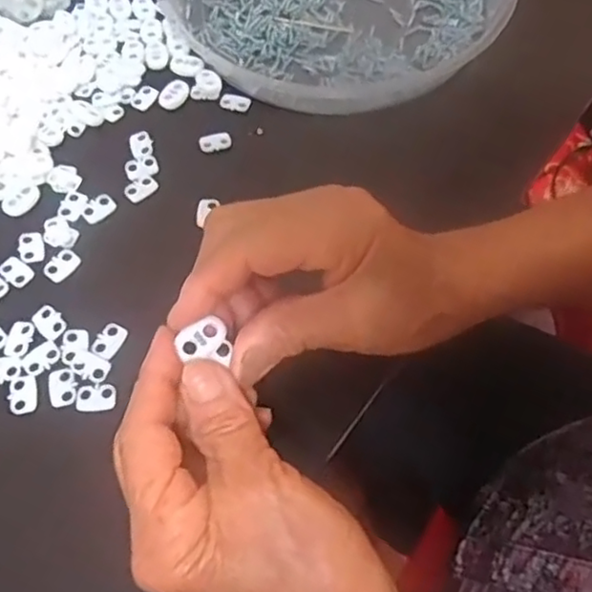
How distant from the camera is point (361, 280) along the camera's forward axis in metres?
0.24

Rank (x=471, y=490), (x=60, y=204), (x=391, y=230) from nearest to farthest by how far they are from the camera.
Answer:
(x=391, y=230) < (x=60, y=204) < (x=471, y=490)

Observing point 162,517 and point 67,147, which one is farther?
point 67,147

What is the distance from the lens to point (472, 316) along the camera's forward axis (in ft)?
0.88

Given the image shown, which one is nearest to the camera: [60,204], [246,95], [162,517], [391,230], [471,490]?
[162,517]

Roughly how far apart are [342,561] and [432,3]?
14.77 inches

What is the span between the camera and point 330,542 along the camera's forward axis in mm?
218

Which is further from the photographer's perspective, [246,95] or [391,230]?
[246,95]

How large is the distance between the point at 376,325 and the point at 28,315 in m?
0.19

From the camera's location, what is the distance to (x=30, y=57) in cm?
40.3

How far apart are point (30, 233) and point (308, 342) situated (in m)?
0.19

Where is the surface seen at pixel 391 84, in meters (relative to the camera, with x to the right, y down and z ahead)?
(0.060, -0.134, 0.400)

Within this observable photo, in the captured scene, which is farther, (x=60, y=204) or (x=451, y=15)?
(x=451, y=15)

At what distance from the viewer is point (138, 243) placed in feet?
1.17

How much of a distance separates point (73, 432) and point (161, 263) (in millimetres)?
98

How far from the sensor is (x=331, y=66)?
0.41 meters

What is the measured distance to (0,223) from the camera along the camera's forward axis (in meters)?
0.36

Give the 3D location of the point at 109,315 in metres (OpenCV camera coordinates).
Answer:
(-0.097, 0.009, 0.336)

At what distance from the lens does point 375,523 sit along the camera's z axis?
2.466 ft

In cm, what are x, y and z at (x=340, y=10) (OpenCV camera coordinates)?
(3.1, -19.9, 43.7)

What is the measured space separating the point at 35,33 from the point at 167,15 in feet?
0.29

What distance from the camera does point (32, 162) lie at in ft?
1.21

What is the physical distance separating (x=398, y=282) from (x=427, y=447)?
0.46 metres
